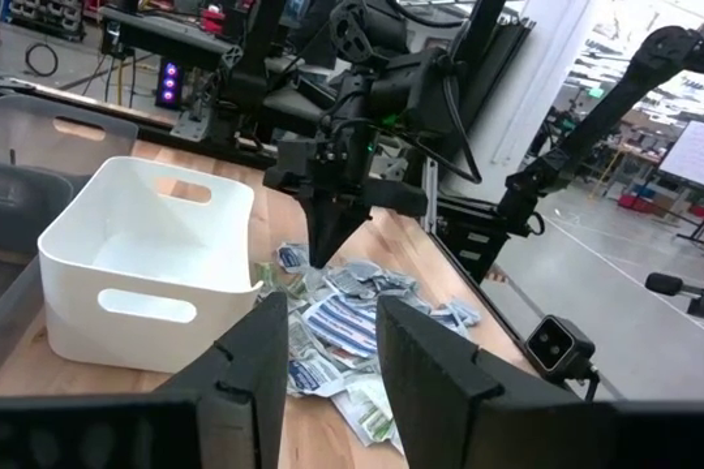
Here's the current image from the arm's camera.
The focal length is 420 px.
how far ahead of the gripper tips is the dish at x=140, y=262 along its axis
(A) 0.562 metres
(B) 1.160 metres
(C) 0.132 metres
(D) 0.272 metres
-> D
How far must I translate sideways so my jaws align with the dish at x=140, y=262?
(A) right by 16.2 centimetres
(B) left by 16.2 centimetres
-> B
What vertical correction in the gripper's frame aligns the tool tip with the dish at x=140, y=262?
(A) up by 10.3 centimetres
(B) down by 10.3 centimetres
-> B
